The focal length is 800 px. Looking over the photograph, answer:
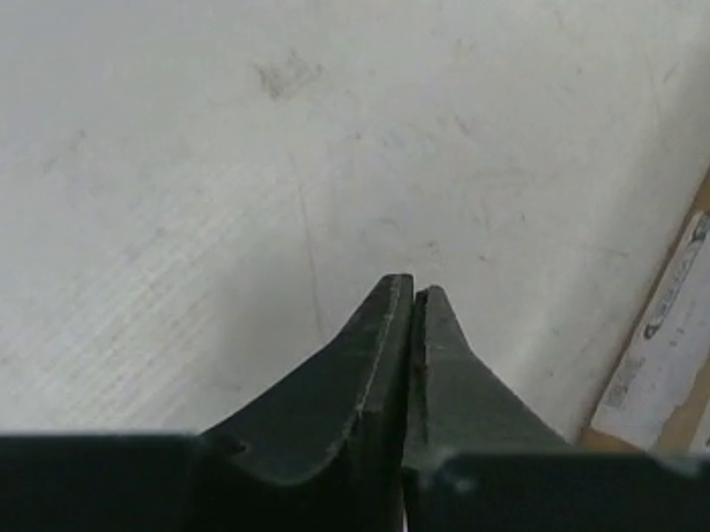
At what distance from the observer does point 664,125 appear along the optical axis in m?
0.251

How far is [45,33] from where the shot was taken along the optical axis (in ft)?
0.758

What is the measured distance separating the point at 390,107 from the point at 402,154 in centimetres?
1.5

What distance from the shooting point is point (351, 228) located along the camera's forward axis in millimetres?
238

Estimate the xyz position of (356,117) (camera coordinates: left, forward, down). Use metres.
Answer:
(-0.001, 0.240, -0.045)

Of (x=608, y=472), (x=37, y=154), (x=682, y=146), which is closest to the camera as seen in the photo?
(x=608, y=472)

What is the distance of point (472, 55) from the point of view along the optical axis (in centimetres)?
24.5

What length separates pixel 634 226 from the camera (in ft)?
0.814

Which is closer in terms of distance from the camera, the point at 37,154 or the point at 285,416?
the point at 285,416

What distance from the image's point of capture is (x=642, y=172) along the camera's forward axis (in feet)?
0.818

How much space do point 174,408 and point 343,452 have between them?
0.544ft

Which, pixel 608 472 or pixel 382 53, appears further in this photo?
pixel 382 53

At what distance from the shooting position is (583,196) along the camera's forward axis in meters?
0.247

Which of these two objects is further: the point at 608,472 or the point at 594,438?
the point at 594,438

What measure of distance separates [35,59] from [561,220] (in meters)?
0.162

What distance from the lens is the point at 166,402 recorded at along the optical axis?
23.0 cm

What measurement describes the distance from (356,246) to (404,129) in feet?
0.128

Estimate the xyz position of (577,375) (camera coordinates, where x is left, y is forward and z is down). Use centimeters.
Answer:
(-6.9, 24.4, 3.4)

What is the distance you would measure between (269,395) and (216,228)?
0.147 metres

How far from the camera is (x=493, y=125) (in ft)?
0.802

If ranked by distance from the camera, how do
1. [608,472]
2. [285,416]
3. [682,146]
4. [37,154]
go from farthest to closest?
1. [682,146]
2. [37,154]
3. [285,416]
4. [608,472]

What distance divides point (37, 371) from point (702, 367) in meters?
0.177

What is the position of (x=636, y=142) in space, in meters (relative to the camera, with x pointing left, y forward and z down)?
(-0.092, 0.250, -0.040)
